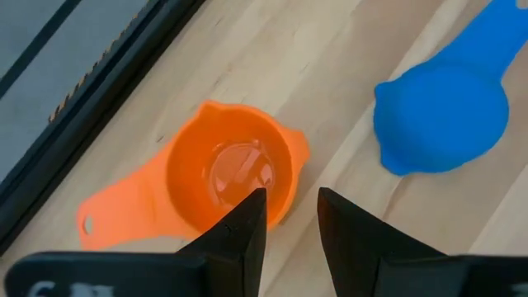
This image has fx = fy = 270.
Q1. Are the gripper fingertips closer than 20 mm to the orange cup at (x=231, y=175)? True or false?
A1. False

